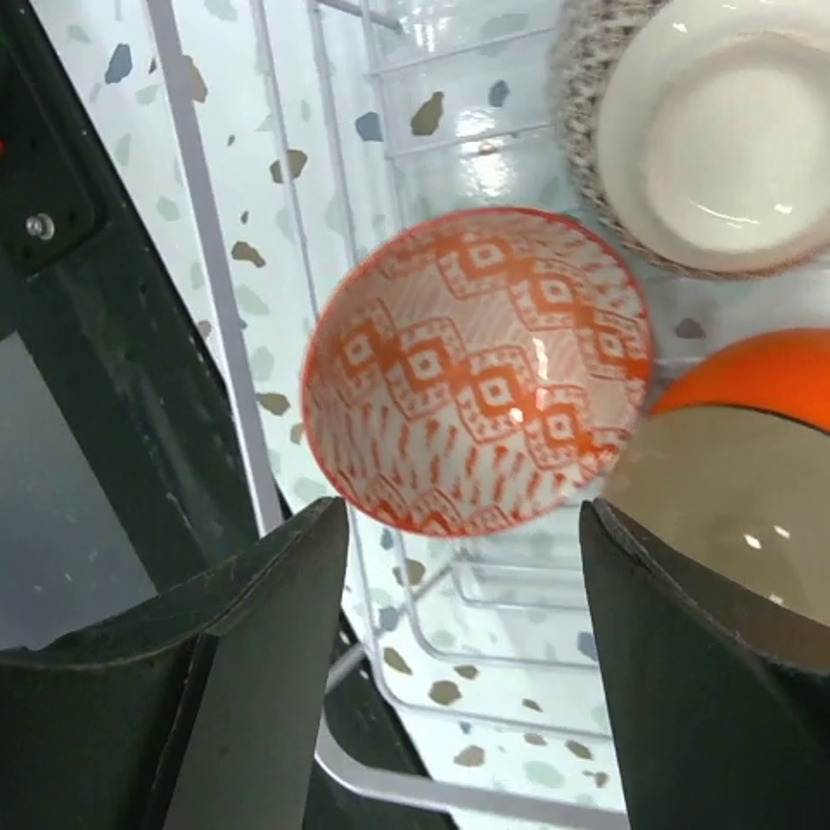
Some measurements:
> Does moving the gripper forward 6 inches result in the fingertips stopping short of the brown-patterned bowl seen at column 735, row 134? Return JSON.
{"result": false}
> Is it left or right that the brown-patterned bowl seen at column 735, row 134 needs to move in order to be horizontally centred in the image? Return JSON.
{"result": "left"}
